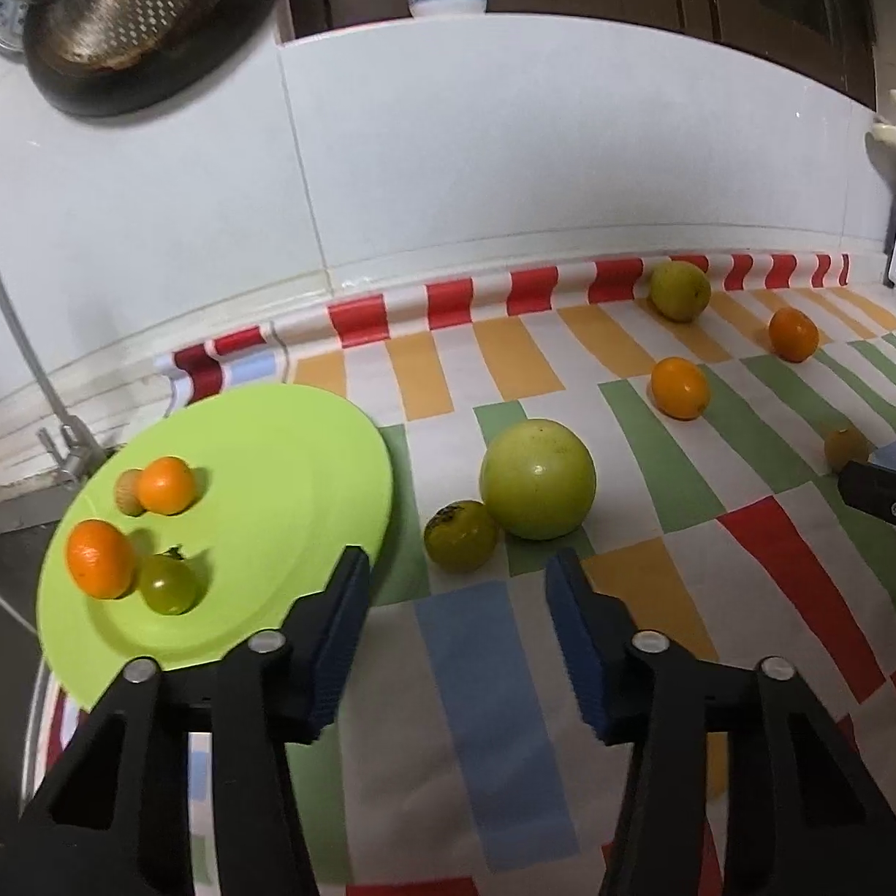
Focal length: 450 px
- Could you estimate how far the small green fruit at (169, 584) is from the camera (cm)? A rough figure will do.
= 16
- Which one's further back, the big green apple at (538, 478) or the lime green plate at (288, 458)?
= lime green plate
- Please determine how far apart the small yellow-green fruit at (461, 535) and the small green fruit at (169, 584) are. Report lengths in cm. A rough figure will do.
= 13
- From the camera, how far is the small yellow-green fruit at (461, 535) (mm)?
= 167
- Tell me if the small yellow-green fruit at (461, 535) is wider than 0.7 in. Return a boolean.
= true
